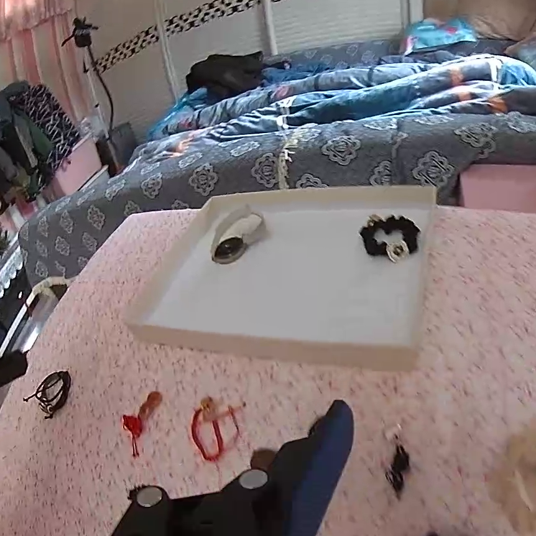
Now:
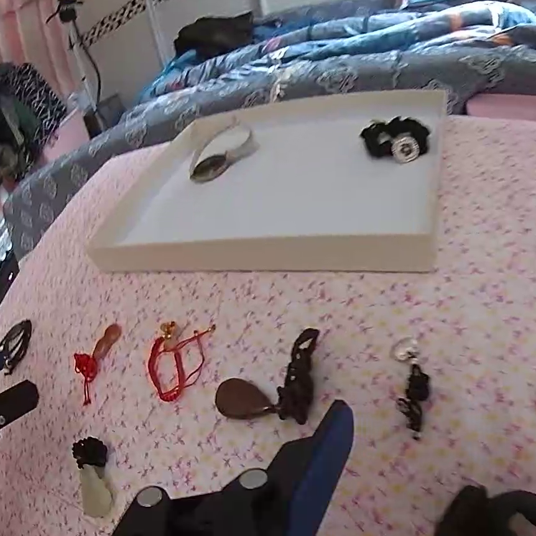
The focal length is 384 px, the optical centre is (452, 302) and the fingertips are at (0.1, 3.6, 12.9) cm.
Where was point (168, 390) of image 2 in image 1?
[209, 452]
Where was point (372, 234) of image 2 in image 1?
[367, 345]
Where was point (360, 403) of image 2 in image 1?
[359, 470]
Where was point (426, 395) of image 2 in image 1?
[406, 467]
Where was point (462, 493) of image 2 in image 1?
out of view
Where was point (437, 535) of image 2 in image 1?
out of view
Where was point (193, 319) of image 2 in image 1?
[226, 396]
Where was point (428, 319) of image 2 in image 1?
[410, 409]
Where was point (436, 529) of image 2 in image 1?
out of view
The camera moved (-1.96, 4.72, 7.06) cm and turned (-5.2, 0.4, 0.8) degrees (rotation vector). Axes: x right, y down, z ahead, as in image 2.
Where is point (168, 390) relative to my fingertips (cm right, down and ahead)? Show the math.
In image 1: (209, 452)
Lens distortion: noticeable, but triangulation still works here
Without the rotation = (209, 452) rotated by (5.2, -0.4, -0.8) degrees = (215, 417)
Parallax in x = 215 − 168 = 47 px
Pixels from centre = 215 − 452 = -237 px
Depth = (focal length × move right − pixels from centre × move ahead) ÷ parallax = (384 × (-1.96) − (-237) × 7.06) ÷ 47 = (-752.64 − (-1673.22)) ÷ 47 = 920.58 ÷ 47 = 19.6 cm
Right of the camera ≈ -18.6 cm
Down from the camera ≈ 5.8 cm
From the fingertips = (right, down, depth) − fingertips = (-18.6, 5.8, 19.6) − (0.1, 3.6, 12.9) = (-18.7, 2.2, 6.7) cm
Would closing now pinch that exact spot? no
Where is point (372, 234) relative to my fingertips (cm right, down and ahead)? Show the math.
In image 1: (367, 345)
Lens distortion: small
Without the rotation = (367, 345) rotated by (5.2, -0.4, -0.8) degrees = (365, 311)
Parallax in y = 311 − 234 = 77 px
Pixels from centre = 311 − 302 = 9 px
Depth = (focal length × move down − pixels from centre × move ahead) ÷ parallax = (384 × 4.72 − 9 × 7.06) ÷ 77 = (1812.48 − 63.54) ÷ 77 = 1748.94 ÷ 77 = 22.7 cm
Right of the camera = (x − centre x) × depth ÷ focal length = (372 − 452) × 22.7 ÷ 384 = -4.7 cm
Down from the camera = (y − centre y) × depth ÷ focal length = (234 − 302) × 22.7 ÷ 384 = -4.0 cm
From the fingertips = (right, down, depth) − fingertips = (-4.7, -4.0, 22.7) − (0.1, 3.6, 12.9) = (-4.8, -7.6, 9.8) cm
Would closing now pinch that exact spot? no
